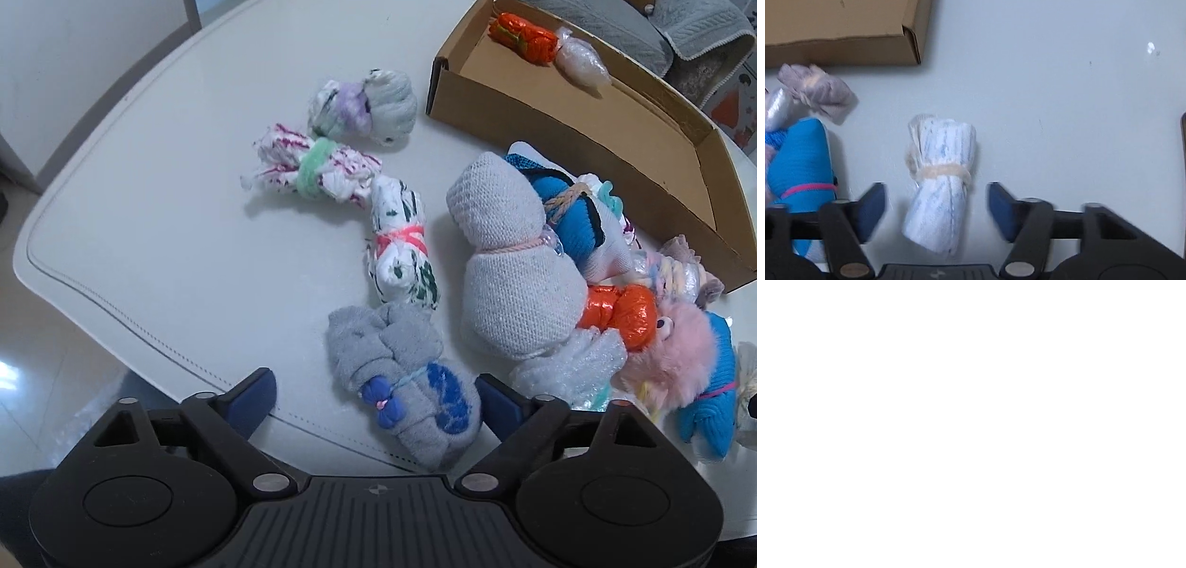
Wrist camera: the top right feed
Across, is the white roll located at (941, 188) bigger than 2 centimetres? Return a boolean.
True

Which is the more faraway one, the white roll located at (941, 188) or the table located at (1051, 37)?
table

